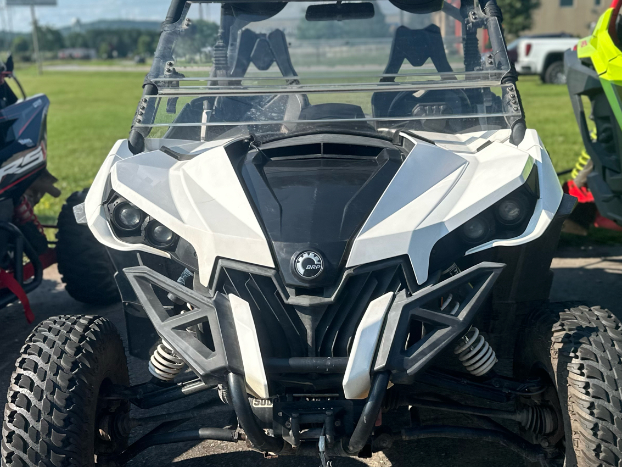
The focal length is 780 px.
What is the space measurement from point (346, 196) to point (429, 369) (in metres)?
0.69

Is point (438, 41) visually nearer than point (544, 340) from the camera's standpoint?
No

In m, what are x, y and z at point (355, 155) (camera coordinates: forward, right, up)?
(3.10, 0.18, 0.31)

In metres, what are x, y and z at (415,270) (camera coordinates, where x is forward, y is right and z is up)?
(2.55, 0.34, -0.12)

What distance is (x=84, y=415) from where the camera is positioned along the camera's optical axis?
2784 millimetres

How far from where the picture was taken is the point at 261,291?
2.56 meters

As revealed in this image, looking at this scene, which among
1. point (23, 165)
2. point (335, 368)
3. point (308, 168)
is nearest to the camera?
point (335, 368)

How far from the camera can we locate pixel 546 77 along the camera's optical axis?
2467 cm

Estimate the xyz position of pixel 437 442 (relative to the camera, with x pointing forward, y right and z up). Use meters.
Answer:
(3.60, 0.59, -0.97)

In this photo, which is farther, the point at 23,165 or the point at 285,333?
the point at 23,165

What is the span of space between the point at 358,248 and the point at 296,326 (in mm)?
326

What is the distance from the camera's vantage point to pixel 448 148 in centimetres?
315

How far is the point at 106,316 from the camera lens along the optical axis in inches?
217

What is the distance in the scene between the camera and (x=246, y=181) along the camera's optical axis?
9.33ft

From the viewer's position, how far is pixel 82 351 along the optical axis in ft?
9.47

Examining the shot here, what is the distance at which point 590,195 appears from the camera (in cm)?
622

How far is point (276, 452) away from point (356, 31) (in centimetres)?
235

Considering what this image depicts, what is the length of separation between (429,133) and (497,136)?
296mm

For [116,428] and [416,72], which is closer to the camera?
[116,428]

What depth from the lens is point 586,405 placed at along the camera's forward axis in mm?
2591

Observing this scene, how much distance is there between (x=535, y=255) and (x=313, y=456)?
3.69ft

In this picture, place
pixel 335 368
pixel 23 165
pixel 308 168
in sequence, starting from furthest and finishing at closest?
pixel 23 165
pixel 308 168
pixel 335 368

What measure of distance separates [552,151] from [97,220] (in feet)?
28.3
